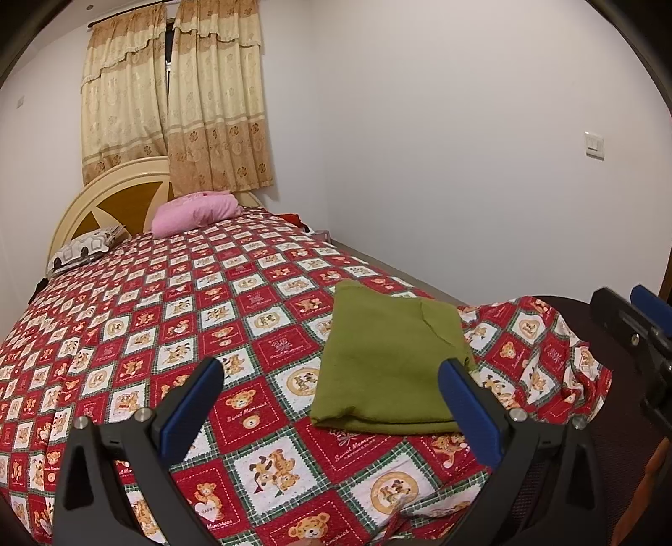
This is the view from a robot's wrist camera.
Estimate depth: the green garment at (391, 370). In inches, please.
In this image, the depth of the green garment at (391, 370) is roughly 10.7 inches.

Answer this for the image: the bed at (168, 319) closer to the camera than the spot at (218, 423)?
Nope

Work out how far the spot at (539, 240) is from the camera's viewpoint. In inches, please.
Measured from the camera, the spot at (539, 240) is 33.0 inches away.

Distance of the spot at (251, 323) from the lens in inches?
Looking through the camera, the spot at (251, 323) is about 18.9 inches away.

